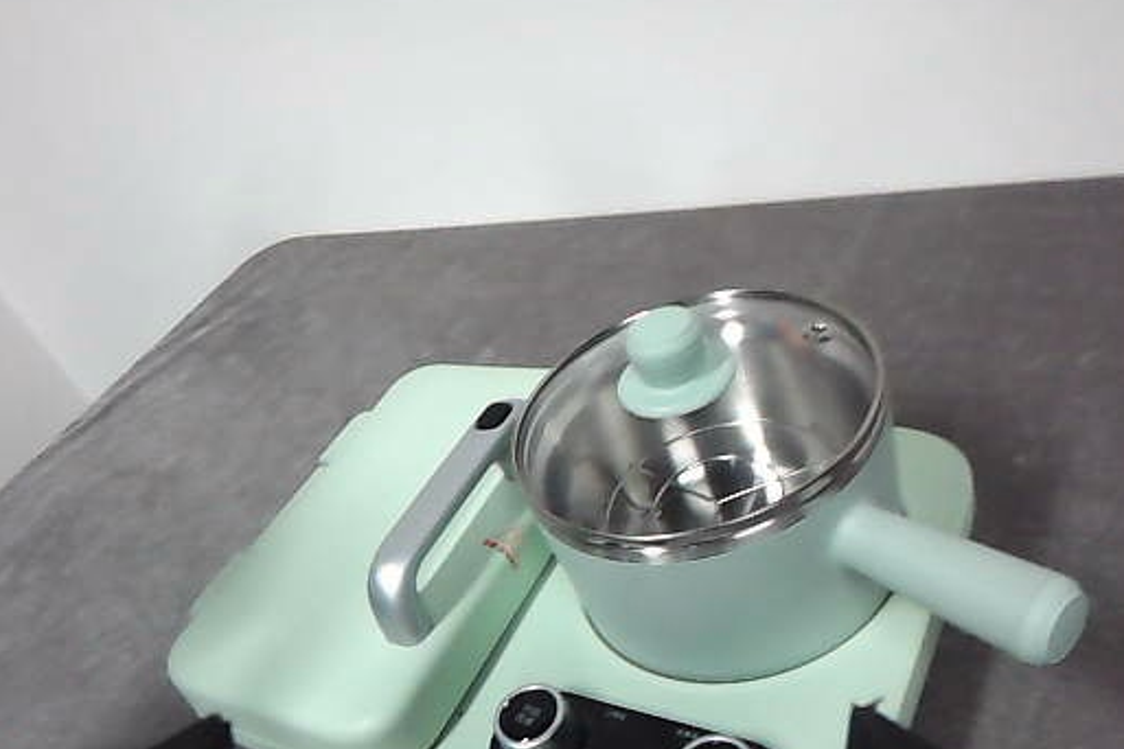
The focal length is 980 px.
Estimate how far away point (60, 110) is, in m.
1.146
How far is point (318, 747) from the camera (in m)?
0.452
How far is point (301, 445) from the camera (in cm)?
78.3
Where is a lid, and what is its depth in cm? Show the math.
Position in the image: (689, 432)
Opposite edges: (528, 494), (877, 351)
Apparent size = √((877 - 528)² + (494 - 351)²) = 377 px
True size ≈ 15.0 cm
Depth = focal length · true size / apparent size = 980 · 15.0 / 377 = 39.0 cm
